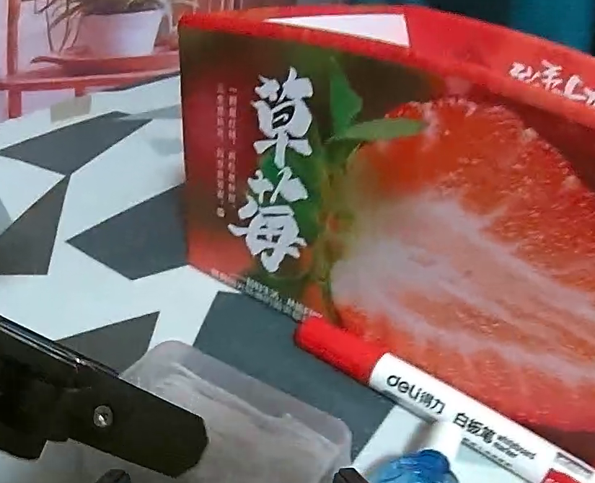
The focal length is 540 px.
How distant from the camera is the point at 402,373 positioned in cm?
20.1

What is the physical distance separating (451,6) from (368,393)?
16.98 inches

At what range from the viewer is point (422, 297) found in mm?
196

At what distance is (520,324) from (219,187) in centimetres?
14.0

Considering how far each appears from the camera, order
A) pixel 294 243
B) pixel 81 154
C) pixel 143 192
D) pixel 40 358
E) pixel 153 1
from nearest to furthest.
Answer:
pixel 40 358
pixel 294 243
pixel 143 192
pixel 81 154
pixel 153 1

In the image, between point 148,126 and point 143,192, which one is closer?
point 143,192

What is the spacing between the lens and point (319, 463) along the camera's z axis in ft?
0.444

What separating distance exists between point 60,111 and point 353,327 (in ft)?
1.434

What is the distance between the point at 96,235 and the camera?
0.301 metres

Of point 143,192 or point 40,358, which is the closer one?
point 40,358

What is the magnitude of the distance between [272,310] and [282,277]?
0.070ft

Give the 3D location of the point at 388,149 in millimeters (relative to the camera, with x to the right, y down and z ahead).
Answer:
(31, -32, 183)

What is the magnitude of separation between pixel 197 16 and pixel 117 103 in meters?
0.357

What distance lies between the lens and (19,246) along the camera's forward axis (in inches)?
11.35

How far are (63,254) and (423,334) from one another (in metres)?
0.198

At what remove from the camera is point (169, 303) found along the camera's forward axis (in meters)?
0.249

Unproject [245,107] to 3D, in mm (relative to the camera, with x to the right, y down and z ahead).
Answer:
(-20, -55, 214)

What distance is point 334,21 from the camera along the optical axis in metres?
0.306

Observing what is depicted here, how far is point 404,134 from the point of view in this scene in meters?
0.177

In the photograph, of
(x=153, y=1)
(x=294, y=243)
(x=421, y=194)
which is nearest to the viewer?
(x=421, y=194)

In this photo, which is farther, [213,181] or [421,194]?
[213,181]

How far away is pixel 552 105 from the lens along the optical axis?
0.143 meters

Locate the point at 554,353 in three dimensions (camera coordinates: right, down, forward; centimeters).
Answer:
(8.9, 3.4, 16.8)
